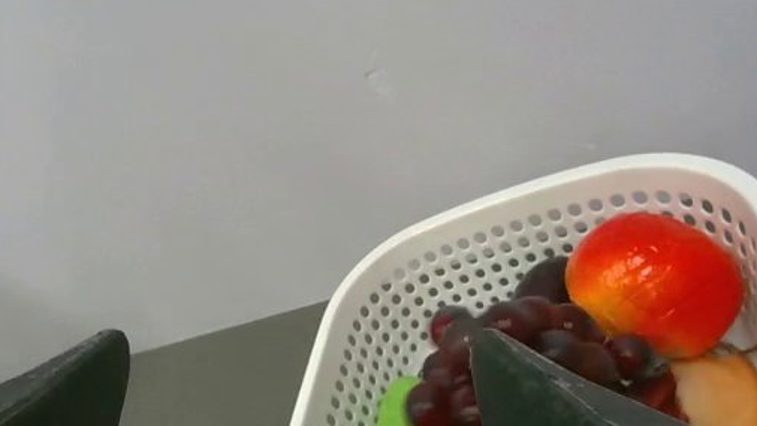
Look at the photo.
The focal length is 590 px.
whats the distance to the white basket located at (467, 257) from the gripper fingers
Measure in m. 0.258m.
